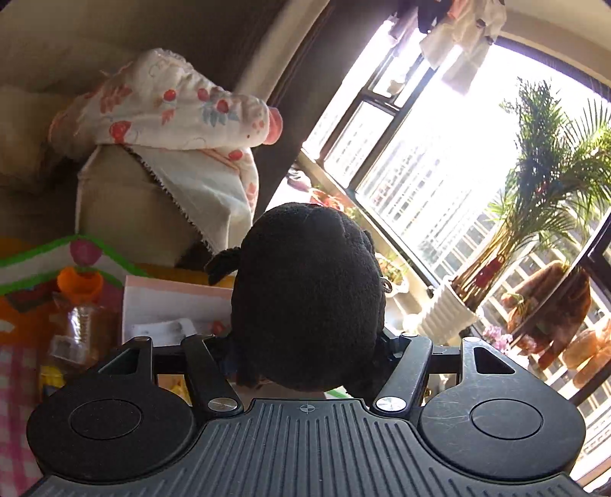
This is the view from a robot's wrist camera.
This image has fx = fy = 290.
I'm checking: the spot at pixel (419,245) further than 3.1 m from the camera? No
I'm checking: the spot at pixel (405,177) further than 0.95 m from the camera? Yes
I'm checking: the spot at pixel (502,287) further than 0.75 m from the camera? Yes
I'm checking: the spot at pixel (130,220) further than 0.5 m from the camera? No
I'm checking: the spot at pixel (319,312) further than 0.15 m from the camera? No
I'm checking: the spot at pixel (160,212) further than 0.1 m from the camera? Yes
